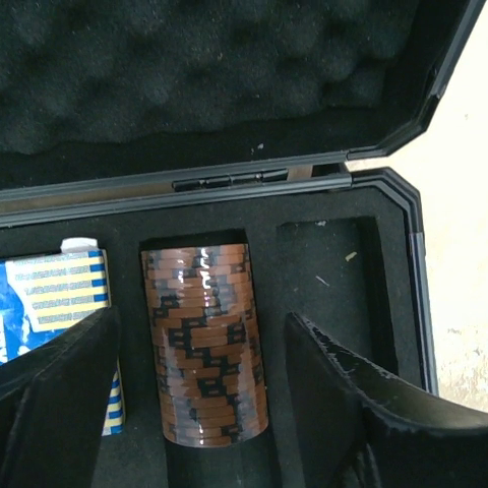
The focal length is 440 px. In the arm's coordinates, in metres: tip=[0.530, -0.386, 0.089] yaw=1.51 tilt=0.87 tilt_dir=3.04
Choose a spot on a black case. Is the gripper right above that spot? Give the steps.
Black case: at (251, 183)
Spot straight below the gripper: (201, 318)
Error right in the image ≈ 0.019 m
Error up in the image ≈ 0.048 m
Image right, in the arm's axes = (cos(yaw), sin(yaw)) = (cos(1.51), sin(1.51)) = (0.061, 0.998)
Image up, in the arm's axes = (-sin(yaw), cos(yaw)) = (-0.998, 0.061)
Move = error right × image right + error up × image up = 0.019 × (0.061, 0.998) + 0.048 × (-0.998, 0.061) = (-0.047, 0.022) m
New position = tip + move = (0.530, -0.386) + (-0.047, 0.022) = (0.483, -0.364) m
Distance to move = √((-0.047)² + 0.022²) = 0.052 m
Lined up (within 0.02 m)? 0.052 ≥ 0.02, so no
